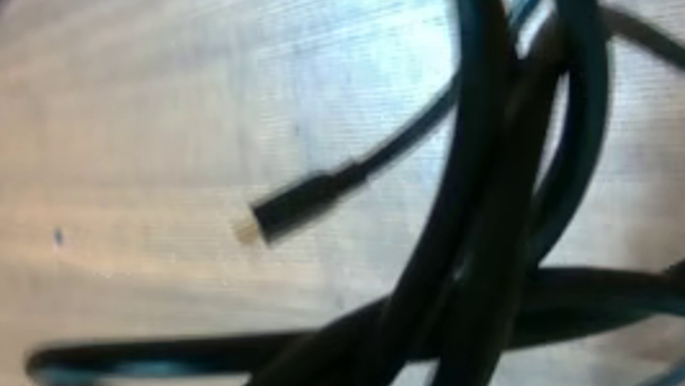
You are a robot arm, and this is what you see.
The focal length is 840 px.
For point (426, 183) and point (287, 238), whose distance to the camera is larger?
Point (287, 238).

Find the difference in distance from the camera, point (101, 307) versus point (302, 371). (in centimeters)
35.4 cm.

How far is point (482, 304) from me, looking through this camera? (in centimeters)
9.4 cm.

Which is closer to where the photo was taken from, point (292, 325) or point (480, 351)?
Point (480, 351).

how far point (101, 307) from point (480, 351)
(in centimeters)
38.6 cm.

